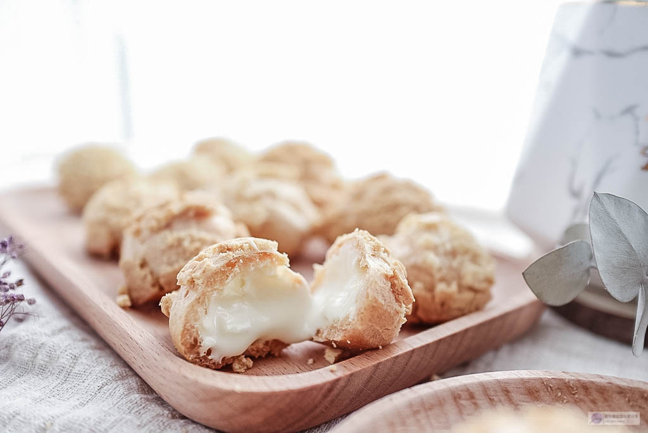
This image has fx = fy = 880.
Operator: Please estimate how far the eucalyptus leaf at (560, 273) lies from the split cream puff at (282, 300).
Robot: 116 mm
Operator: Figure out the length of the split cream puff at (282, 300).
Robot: 99 mm
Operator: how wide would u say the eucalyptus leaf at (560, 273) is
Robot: 30 mm
